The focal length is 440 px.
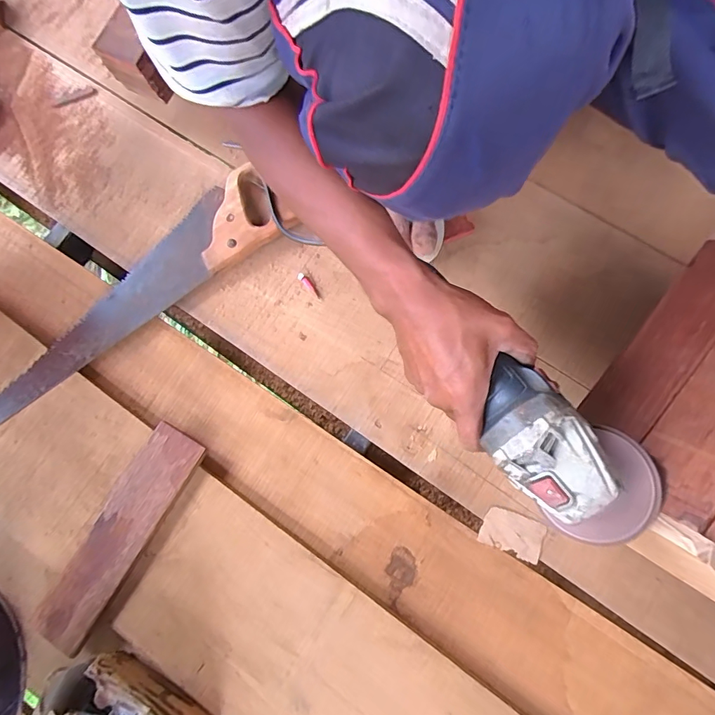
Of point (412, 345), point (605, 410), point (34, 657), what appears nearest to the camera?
point (412, 345)

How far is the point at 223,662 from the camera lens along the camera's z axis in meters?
0.460

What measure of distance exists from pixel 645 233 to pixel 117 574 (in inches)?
28.25

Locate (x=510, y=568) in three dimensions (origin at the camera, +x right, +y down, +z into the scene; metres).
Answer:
(0.167, 0.231, 0.478)

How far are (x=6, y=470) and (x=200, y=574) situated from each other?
0.260 metres

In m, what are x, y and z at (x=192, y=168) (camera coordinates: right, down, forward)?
(-0.224, -0.257, 0.596)

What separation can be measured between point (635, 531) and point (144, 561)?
478 mm

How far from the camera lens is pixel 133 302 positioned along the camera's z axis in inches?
21.52

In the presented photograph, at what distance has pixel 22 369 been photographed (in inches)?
20.94

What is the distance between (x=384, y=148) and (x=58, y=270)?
0.571 meters

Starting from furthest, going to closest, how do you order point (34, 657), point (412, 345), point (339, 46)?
point (34, 657) → point (412, 345) → point (339, 46)

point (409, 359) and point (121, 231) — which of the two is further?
point (121, 231)

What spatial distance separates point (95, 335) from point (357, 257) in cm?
38.2

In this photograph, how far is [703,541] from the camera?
29.5cm

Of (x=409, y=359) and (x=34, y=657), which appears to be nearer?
(x=409, y=359)

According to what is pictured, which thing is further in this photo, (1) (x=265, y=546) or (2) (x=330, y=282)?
(2) (x=330, y=282)

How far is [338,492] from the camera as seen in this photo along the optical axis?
50.4 cm

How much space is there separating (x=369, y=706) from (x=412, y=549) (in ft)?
0.507

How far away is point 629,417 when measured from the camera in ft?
1.239

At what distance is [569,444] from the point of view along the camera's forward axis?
30.4cm

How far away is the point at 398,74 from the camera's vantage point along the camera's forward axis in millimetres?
157

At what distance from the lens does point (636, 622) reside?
1.505 ft

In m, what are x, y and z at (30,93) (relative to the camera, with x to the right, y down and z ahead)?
(-0.465, -0.376, 0.622)
